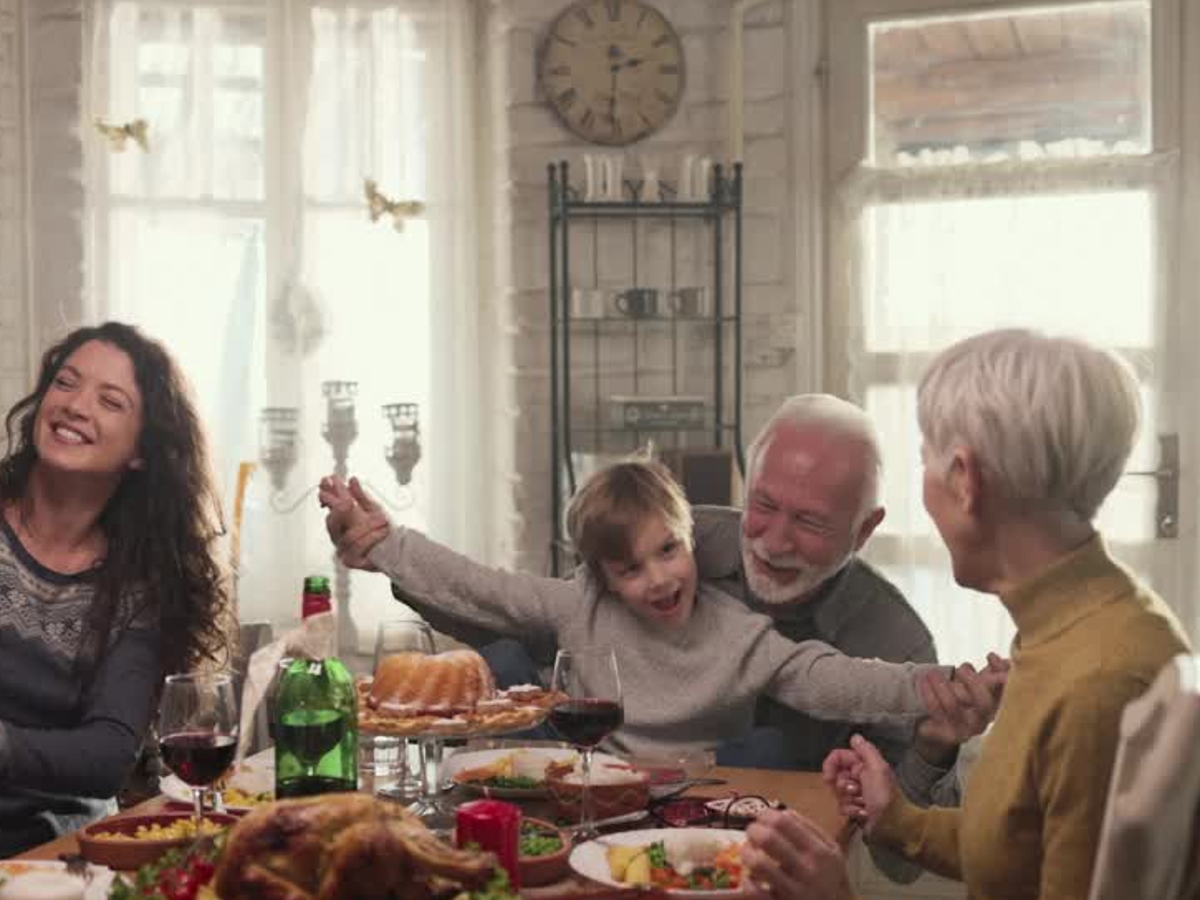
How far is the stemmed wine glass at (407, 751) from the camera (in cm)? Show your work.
Edge pixels: (398, 622), (396, 798)
Physical span ≈ 23.1 cm
Span in the image = √((398 - 396)² + (798 - 622)²) = 176 px
Focal length ≈ 1820 px
Distance from the camera = focal length × physical span / span in the image = 1820 × 23.1 / 176 = 238.9 cm
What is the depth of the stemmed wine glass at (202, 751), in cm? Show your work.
Edge pixels: (194, 671), (194, 833)
Physical span ≈ 16.1 cm
Span in the image = 833 - 671 = 162 px
Distance from the camera = focal length × physical span / span in the image = 1820 × 16.1 / 162 = 180.9 cm
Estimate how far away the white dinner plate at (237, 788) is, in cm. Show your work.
Edge pixels: (159, 795), (274, 765)
Physical span ≈ 15.0 cm
Span in the image = √((274 - 159)² + (795 - 765)²) = 119 px
Distance from the camera = focal length × physical span / span in the image = 1820 × 15.0 / 119 = 229.4 cm
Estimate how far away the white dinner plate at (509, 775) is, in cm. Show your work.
Edge pixels: (441, 767), (575, 767)
Physical span ≈ 18.1 cm
Span in the image = 575 - 441 = 134 px
Distance from the camera = focal length × physical span / span in the image = 1820 × 18.1 / 134 = 245.8 cm
